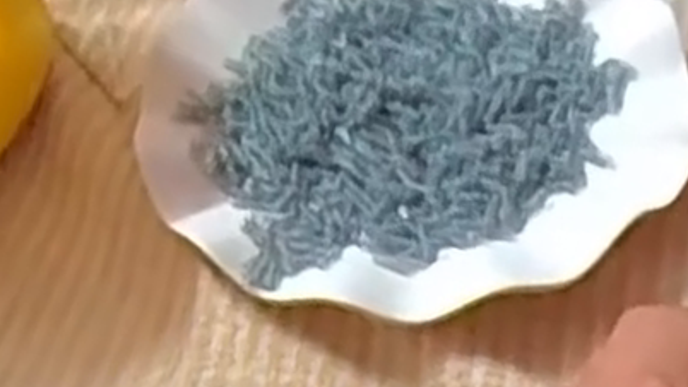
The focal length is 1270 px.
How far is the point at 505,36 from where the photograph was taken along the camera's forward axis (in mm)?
451

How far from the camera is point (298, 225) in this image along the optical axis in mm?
406

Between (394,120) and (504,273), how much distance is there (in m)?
0.078

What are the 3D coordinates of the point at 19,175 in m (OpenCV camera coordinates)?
(-0.116, -0.006, 0.457)

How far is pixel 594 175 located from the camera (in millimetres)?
408

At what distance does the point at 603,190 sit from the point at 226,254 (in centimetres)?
12.0

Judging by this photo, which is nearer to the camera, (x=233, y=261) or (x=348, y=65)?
(x=233, y=261)

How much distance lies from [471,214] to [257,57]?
0.338 ft

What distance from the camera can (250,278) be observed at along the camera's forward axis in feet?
1.280

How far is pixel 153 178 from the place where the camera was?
1.383 ft

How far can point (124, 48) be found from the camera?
495mm

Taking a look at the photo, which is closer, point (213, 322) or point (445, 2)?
point (213, 322)

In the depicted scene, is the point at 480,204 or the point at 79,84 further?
the point at 79,84

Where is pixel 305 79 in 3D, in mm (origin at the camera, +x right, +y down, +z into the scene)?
(-13, -40, 446)

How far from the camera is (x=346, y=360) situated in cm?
38.5

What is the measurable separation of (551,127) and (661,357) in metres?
0.156

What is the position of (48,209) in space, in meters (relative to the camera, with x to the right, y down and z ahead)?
(-0.103, 0.006, 0.446)

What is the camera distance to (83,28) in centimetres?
50.9

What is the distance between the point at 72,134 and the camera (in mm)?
465

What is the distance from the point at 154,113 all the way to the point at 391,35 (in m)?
0.089

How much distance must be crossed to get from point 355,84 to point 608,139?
0.089 m
